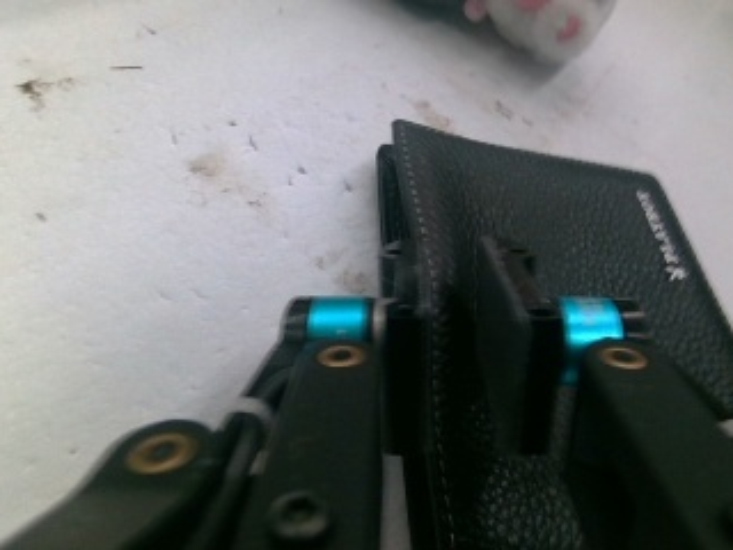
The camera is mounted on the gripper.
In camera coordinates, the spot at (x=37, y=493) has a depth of 0.094 m.
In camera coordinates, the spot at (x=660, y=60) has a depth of 0.226 m.
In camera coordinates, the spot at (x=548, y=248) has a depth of 0.129 m.
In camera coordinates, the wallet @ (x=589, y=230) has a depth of 0.141 m.
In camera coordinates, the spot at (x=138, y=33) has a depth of 0.162 m.
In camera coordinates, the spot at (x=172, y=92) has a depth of 0.152 m.
